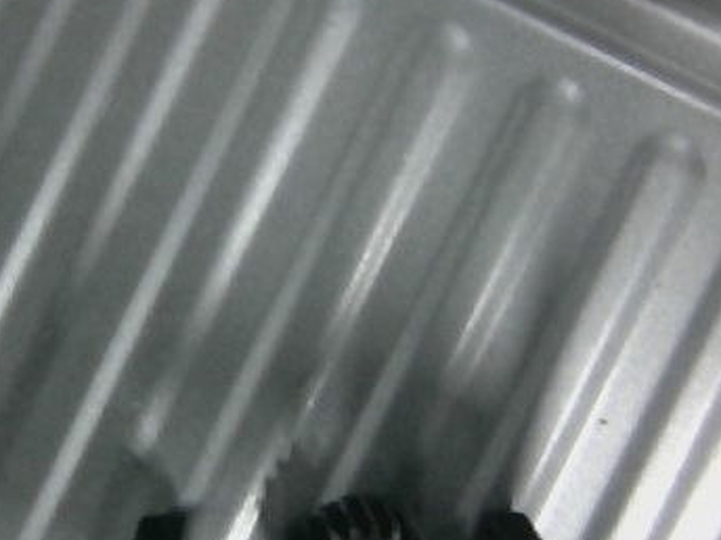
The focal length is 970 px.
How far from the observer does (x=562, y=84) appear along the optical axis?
153mm

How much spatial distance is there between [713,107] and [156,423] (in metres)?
0.099

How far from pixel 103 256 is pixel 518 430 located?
7.0 cm

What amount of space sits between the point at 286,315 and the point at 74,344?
0.108 feet

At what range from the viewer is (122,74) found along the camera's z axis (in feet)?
0.476

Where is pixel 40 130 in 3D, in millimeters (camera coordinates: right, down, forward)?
(-49, -21, 144)

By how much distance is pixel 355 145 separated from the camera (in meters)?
0.150

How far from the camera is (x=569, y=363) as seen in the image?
156 millimetres

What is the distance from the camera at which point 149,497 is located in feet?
0.494

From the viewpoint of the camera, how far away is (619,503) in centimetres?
15.9

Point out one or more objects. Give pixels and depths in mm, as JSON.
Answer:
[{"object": "ribbed metal tray", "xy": [216, 32], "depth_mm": 146}]

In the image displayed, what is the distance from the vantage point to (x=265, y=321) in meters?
0.150

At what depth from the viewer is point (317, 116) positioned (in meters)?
0.149

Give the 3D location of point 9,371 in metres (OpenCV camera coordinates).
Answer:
(-0.054, 0.016, 0.147)
